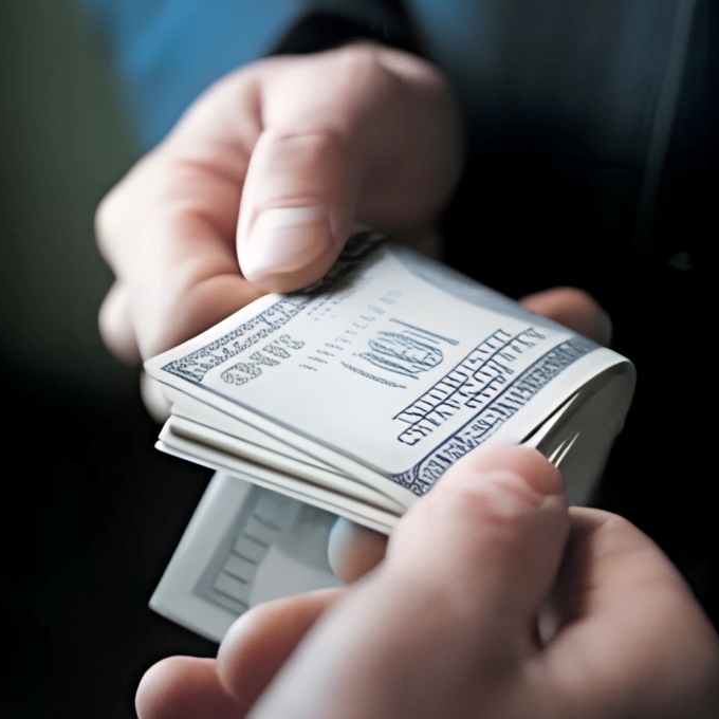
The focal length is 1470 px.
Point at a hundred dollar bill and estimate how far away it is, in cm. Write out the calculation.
Location: (389, 387)
Endpoints: (168, 390), (632, 380)
Apparent size = √((632 - 168)² + (390 - 380)²) = 464 px
Real size ≈ 9.5 cm
Depth = focal length · real size / apparent size = 1470 · 9.5 / 464 = 30.1 cm
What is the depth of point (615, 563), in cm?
25.4
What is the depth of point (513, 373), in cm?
30.3
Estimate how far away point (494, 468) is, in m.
0.253
